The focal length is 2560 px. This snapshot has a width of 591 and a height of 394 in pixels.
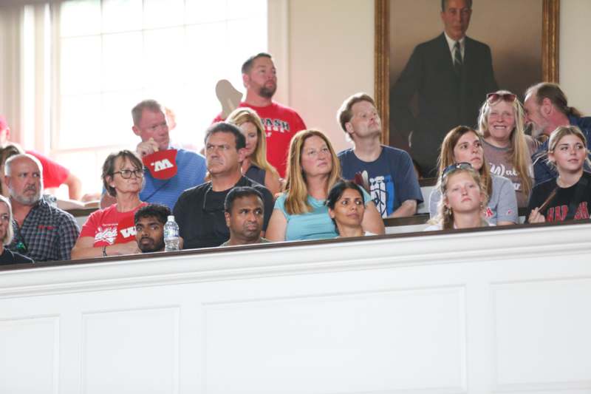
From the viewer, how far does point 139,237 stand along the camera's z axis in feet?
40.2

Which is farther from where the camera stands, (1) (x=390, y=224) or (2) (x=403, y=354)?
(1) (x=390, y=224)

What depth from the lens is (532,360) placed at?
34.9ft

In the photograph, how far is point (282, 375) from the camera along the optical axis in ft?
36.2

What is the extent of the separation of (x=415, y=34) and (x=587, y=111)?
1.35 meters

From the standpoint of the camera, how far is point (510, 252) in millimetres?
10761

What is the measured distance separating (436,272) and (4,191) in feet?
13.4

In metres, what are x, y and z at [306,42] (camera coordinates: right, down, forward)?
(0.08, -1.02, 16.95)

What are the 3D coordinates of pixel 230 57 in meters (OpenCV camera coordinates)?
(-0.45, -0.95, 17.46)

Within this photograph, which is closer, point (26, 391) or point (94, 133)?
point (26, 391)

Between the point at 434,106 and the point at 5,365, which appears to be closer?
the point at 5,365

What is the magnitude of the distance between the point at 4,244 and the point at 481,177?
7.67 feet

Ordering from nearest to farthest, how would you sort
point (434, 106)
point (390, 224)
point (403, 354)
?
point (403, 354) < point (390, 224) < point (434, 106)

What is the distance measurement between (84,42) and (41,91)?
1.52 ft

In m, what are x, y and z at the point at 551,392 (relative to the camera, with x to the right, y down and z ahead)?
(1.05, 0.80, 10.54)

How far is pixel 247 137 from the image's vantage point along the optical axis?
1362cm

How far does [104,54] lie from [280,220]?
5980 millimetres

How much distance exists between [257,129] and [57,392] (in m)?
2.65

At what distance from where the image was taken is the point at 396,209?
13.5 m

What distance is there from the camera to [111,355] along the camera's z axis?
11.5 metres

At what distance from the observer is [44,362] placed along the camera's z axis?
11616mm

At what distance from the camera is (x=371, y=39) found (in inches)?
656

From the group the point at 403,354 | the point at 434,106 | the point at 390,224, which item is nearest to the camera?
the point at 403,354
